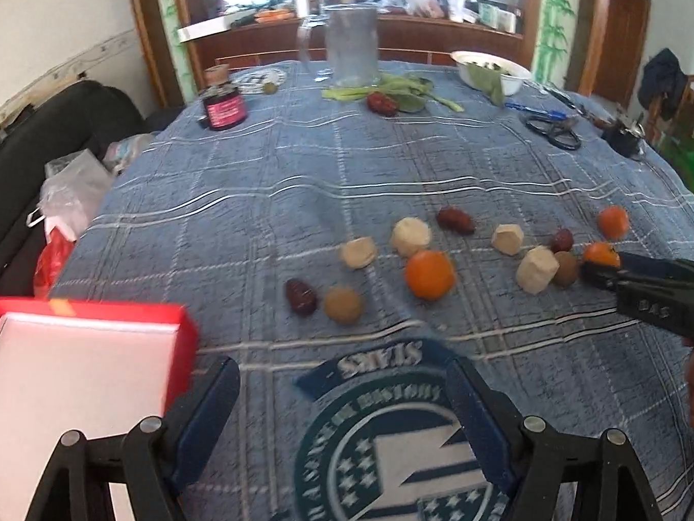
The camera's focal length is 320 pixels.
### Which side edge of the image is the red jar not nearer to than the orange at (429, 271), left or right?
right

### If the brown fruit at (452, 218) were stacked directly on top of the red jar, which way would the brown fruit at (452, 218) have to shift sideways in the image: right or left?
left

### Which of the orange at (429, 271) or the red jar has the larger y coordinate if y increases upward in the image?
the red jar

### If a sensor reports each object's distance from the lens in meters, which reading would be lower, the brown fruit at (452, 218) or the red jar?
the brown fruit

